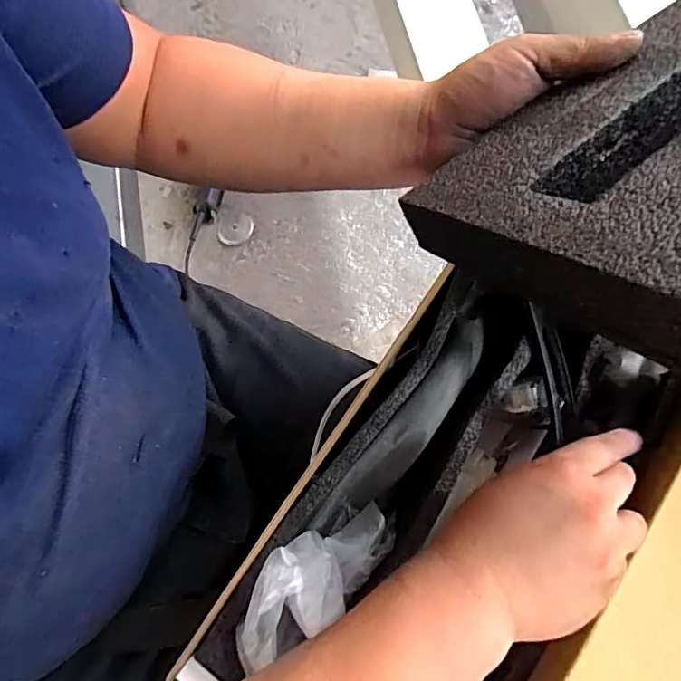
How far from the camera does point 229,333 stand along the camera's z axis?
1.526 feet

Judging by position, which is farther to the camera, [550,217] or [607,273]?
[550,217]

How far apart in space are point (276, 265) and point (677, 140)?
882 mm

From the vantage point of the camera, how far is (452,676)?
244 mm

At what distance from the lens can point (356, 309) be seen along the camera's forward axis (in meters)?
1.031

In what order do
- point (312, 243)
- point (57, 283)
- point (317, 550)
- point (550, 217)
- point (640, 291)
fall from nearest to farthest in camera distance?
1. point (640, 291)
2. point (550, 217)
3. point (57, 283)
4. point (317, 550)
5. point (312, 243)

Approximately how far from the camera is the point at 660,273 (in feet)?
0.549

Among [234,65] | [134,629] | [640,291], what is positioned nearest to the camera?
[640,291]

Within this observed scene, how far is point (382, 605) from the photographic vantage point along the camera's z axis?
26.5 centimetres

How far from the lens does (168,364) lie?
35.9 centimetres

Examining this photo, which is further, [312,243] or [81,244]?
[312,243]

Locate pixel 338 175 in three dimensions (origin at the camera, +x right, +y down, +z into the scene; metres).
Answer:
(-0.002, -0.116, 0.362)

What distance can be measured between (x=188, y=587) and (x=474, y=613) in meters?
0.256

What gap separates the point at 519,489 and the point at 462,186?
16.6 cm

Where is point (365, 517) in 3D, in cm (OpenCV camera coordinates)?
(1.7, 12.2, 35.6)

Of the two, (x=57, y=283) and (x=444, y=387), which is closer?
(x=57, y=283)

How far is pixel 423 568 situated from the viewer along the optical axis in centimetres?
27.5

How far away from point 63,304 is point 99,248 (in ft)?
0.134

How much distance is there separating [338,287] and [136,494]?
75.0cm

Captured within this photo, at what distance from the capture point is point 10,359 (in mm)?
245

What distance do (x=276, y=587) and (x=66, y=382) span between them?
6.79 inches

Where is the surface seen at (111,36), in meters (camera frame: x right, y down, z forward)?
(-0.139, -0.185, 0.314)

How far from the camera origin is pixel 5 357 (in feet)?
0.797
